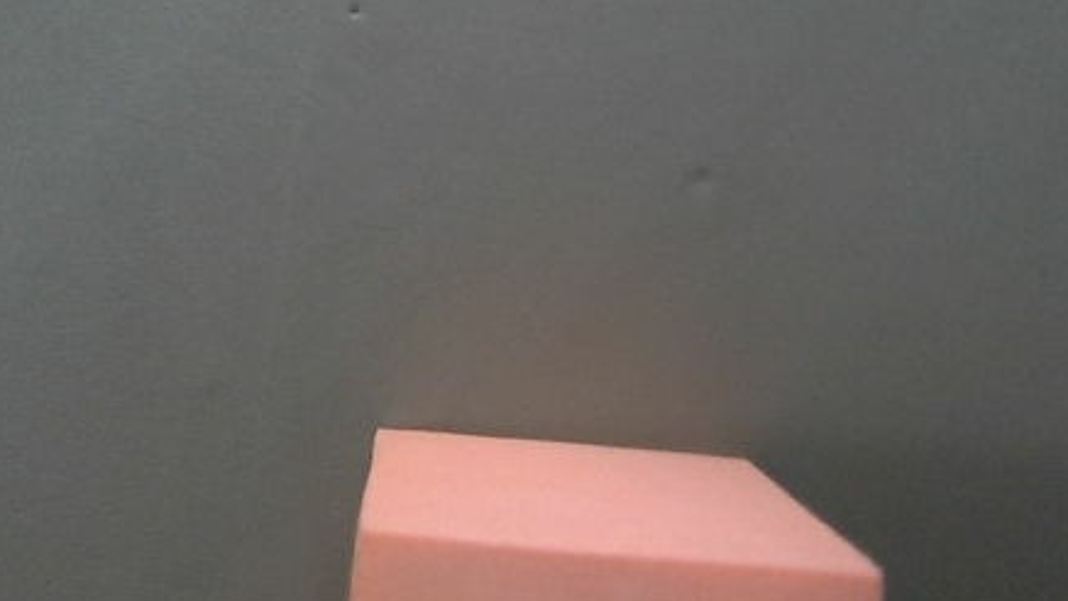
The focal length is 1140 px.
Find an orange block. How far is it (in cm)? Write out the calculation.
Pixel: (551, 587)
Opposite edges: (353, 581), (881, 581)
Size in the image = 881 - 353 = 528 px
True size ≈ 6.2 cm
Depth = focal length · true size / size in the image = 1140 · 6.2 / 528 = 13.4 cm
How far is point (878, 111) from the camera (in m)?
0.192
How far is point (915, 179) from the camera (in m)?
0.191
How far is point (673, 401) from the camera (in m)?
0.190
